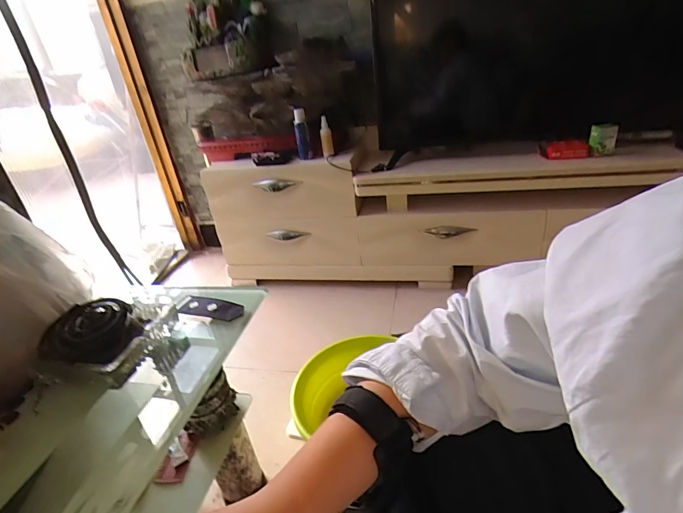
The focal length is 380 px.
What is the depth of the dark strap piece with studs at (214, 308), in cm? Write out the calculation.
Opposite edges: (181, 304), (243, 315)
Actual size: about 10.8 cm
Apparent size = sqrt((243 - 181)^2 + (315 - 304)^2) = 63 px
Distance = focal length * actual size / apparent size = 380 * 10.8 / 63 = 65.1 cm
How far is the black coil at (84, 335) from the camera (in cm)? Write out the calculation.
Opposite edges: (44, 332), (142, 332)
Actual size: about 13.8 cm
Apparent size = 142 - 44 = 98 px
Distance = focal length * actual size / apparent size = 380 * 13.8 / 98 = 53.5 cm
